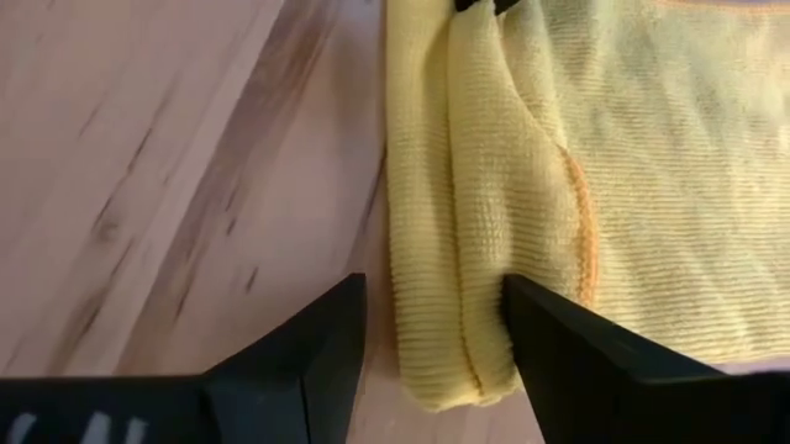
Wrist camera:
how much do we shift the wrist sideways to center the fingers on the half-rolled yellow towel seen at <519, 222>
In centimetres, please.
2.3 cm to the right
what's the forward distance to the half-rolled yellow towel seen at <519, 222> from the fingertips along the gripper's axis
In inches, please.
0.3 in
